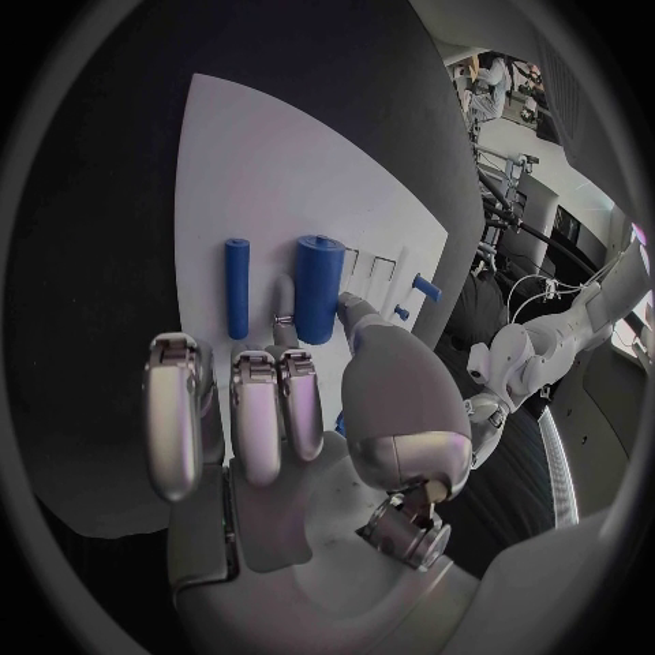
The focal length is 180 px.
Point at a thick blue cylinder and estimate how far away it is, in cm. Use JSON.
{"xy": [319, 259], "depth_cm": 11.0}
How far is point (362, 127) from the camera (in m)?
0.110
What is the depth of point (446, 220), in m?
0.269
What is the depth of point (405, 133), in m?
0.134
